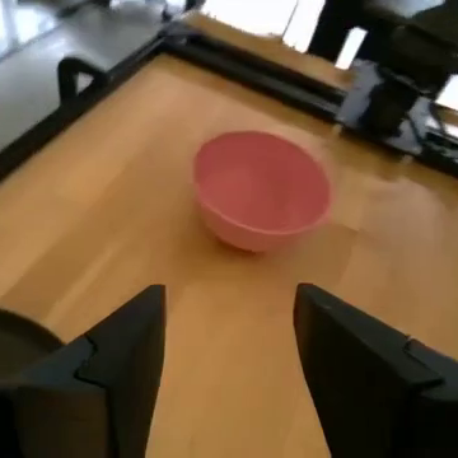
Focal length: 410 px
> Width of the bowl please.
14.1 centimetres.
> how far away is the bowl from the camera in this shot
48.4 centimetres.
